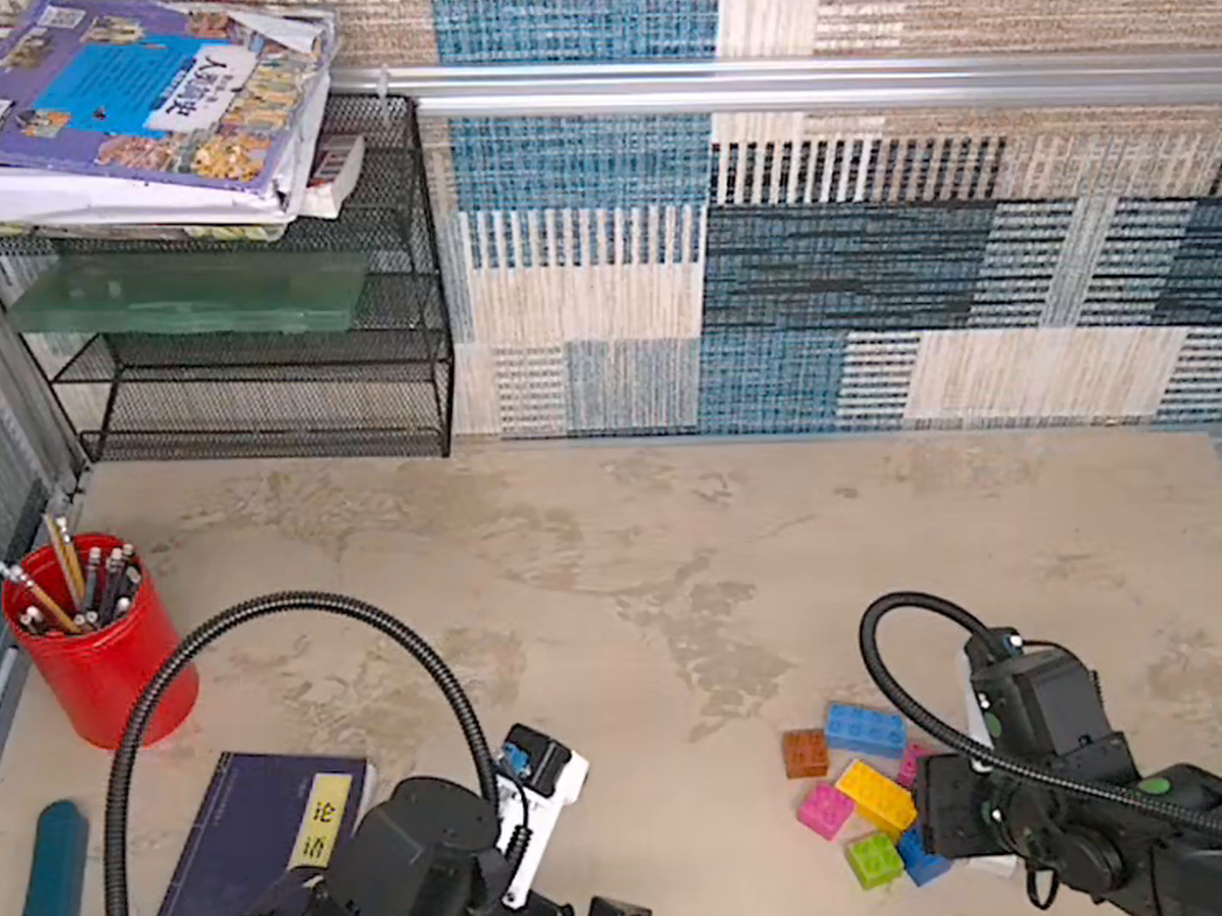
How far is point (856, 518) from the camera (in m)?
1.19
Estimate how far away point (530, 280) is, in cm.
113.3
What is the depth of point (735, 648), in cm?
107.8
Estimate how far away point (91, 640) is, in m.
0.92
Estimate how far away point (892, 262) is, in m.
1.13
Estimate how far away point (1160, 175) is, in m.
1.06
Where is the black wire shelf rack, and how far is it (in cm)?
(331, 328), 96.2 cm
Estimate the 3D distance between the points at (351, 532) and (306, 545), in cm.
4.3
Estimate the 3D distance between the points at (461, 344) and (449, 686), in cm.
58.7
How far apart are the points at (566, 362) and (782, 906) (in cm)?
55.5
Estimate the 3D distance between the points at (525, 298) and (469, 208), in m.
0.11
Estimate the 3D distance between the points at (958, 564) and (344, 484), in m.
0.59
